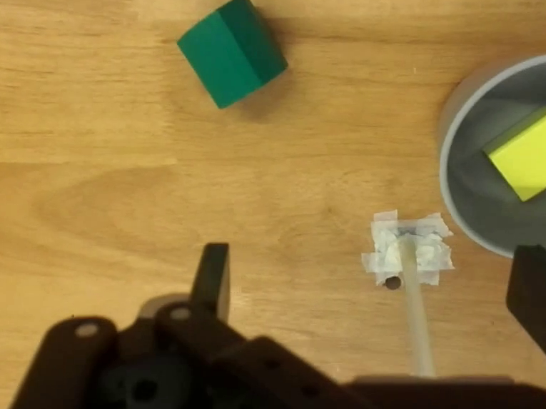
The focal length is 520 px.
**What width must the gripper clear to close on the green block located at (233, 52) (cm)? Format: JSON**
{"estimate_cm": 3.9}

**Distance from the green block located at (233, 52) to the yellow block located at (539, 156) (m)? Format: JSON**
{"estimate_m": 0.139}

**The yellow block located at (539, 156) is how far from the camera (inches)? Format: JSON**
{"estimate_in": 8.7}

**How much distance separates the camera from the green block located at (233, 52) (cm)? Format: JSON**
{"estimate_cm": 23.0}

